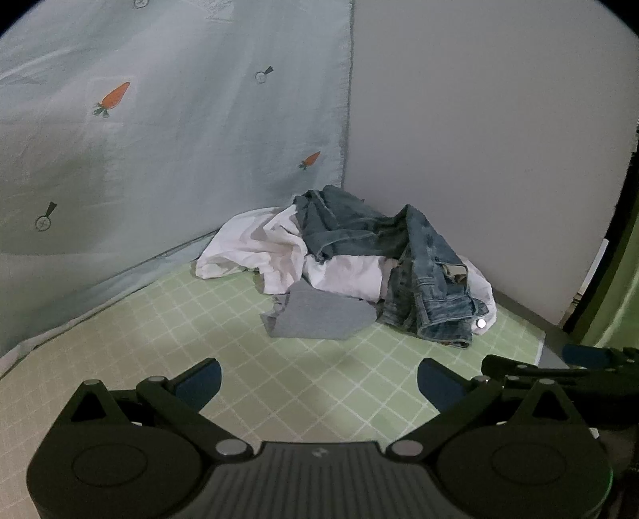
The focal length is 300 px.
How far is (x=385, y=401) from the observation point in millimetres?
391

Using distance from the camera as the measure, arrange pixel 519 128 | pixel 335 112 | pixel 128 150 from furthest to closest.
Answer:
pixel 335 112 → pixel 519 128 → pixel 128 150

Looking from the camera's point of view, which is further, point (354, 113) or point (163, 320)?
point (354, 113)

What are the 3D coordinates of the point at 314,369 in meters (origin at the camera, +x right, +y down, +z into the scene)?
(-0.010, 0.115, 0.425)

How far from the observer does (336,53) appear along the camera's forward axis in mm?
566

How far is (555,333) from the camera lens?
19.87 inches

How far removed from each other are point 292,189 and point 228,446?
69.8 centimetres

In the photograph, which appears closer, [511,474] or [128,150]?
[511,474]

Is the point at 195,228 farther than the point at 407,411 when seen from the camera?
Yes

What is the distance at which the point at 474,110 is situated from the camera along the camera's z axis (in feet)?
1.56

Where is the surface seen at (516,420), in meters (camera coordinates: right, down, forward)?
(0.053, 0.035, 0.063)

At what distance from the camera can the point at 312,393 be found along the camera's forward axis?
15.49 inches

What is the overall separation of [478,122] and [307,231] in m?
0.44

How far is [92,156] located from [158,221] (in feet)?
0.61

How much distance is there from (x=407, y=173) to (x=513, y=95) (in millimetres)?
322

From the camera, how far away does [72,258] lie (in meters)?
0.37

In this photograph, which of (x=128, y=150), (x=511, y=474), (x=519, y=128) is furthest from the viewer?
(x=519, y=128)

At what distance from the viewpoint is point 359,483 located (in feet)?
0.16

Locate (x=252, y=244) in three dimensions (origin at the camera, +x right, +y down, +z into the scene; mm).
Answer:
(-142, -95, 601)

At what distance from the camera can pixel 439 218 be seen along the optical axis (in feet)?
2.12

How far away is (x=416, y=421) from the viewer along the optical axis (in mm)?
365

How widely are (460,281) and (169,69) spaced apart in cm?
64.0

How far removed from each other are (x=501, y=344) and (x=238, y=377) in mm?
462
